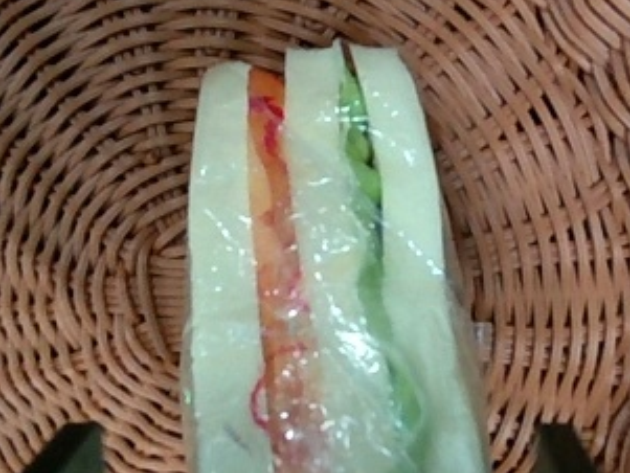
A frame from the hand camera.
<question>How far is the spot at pixel 538,346 away from the spot at pixel 82,264?
[A] 69 mm
[B] 124 mm</question>
<answer>B</answer>
<question>Can you tell how far the sandwich seen at 327,384 is from the camera?
[A] 152 mm
[B] 72 mm
[C] 34 mm</question>
<answer>A</answer>
<question>Give the depth of the spot at pixel 289,120 relative to the camera.
[A] 166 mm
[B] 244 mm</question>
<answer>A</answer>
<question>Can you measure the sandwich seen at 327,384 to the spot at pixel 616,438?
[A] 100 mm
[B] 67 mm</question>
<answer>A</answer>
<question>please estimate depth for the spot at pixel 13,224
[A] 229 mm
[B] 145 mm
[C] 91 mm</question>
<answer>A</answer>
<question>how far away is the spot at pixel 538,346 from the camera in this shot
[A] 211 mm
[B] 446 mm</question>
<answer>A</answer>
